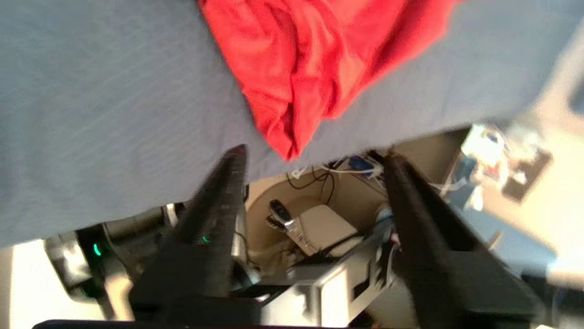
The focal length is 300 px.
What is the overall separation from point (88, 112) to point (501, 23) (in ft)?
1.933

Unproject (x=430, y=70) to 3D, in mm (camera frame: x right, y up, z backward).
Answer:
(186, 132, -395)

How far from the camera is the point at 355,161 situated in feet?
4.668

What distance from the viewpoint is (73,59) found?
14.5 cm

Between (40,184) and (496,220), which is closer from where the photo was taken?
(40,184)

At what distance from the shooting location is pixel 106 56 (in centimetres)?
15.4

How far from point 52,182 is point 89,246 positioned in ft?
1.791

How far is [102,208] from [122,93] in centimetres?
9.8

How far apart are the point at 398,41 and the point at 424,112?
0.251 metres

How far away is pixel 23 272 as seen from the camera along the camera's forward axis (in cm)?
49.9

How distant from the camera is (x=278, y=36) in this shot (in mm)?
202

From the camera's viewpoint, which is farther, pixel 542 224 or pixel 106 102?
pixel 542 224

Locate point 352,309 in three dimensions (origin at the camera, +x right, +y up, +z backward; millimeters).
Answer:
(106, -247, -517)

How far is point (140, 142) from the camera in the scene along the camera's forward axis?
0.647 feet

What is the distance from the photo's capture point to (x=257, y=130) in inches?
10.14

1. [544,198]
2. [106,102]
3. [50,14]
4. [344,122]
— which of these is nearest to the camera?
[50,14]

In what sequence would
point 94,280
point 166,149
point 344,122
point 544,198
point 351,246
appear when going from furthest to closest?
point 544,198
point 94,280
point 351,246
point 344,122
point 166,149

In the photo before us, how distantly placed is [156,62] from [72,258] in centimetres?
61.0

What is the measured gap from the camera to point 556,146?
1157 millimetres

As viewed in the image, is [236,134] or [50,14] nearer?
[50,14]

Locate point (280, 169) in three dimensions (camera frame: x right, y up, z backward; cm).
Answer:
(-1.3, -0.1, -32.5)

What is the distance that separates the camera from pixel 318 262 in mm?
457

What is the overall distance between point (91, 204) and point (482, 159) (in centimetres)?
122.5
